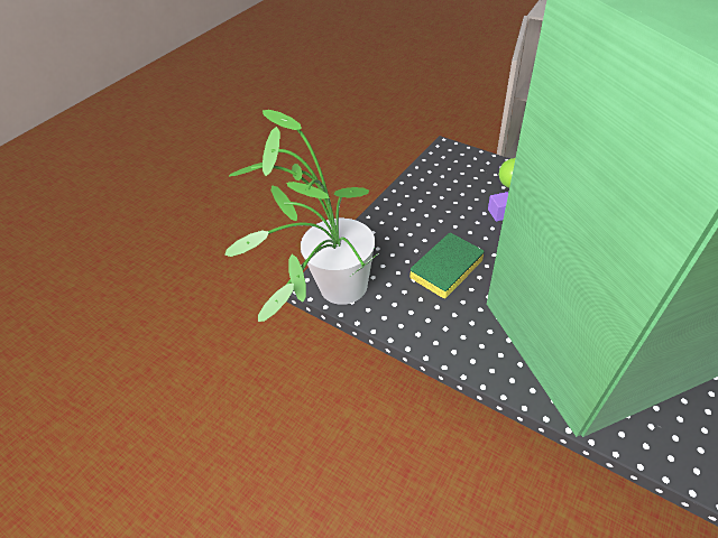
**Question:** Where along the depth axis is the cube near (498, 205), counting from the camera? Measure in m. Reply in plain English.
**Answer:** The depth is 0.859m.

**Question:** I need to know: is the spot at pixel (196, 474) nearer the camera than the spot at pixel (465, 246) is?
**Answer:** No

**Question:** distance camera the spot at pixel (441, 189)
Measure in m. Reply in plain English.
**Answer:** The spot at pixel (441, 189) sits about 0.955m away.

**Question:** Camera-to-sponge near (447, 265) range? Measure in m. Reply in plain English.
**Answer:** Close to 0.786m.

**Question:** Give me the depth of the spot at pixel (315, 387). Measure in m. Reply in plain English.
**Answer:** Around 1.662m.

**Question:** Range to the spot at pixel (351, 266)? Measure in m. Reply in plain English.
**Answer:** That's 0.697m.

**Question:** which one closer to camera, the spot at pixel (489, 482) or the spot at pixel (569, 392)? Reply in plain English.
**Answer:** The closer one is the spot at pixel (569, 392).

